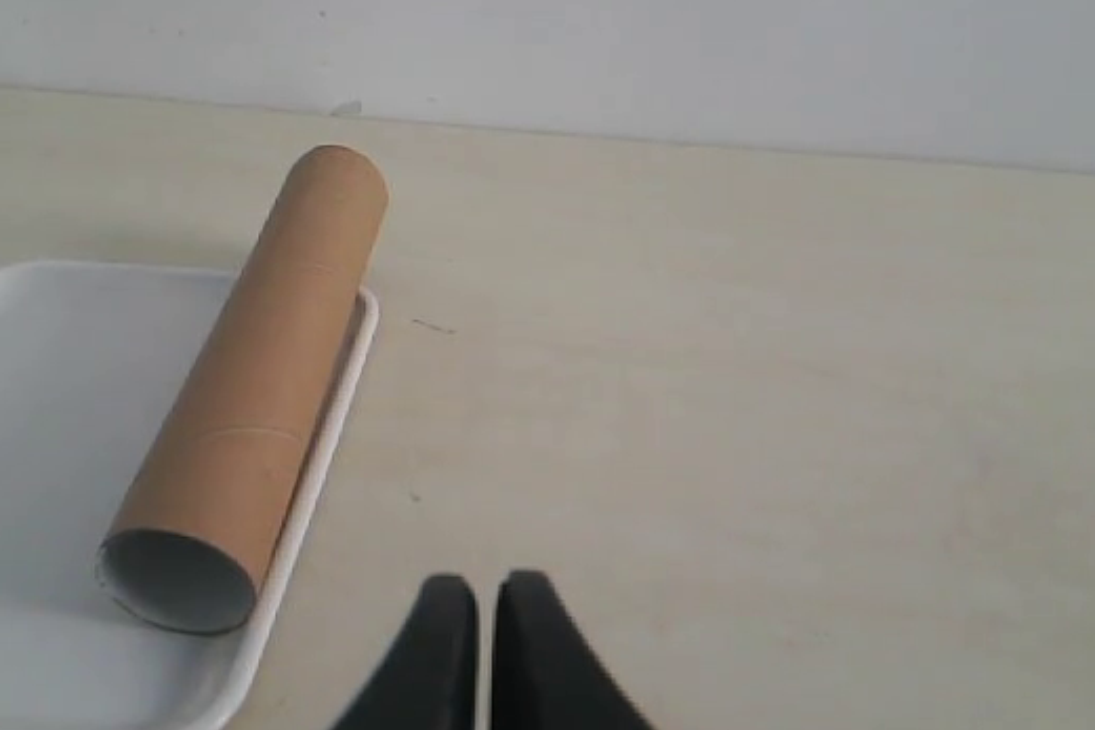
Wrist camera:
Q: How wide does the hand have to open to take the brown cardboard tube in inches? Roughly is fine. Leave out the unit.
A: 2
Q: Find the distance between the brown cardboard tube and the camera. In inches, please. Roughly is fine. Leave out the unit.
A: 13
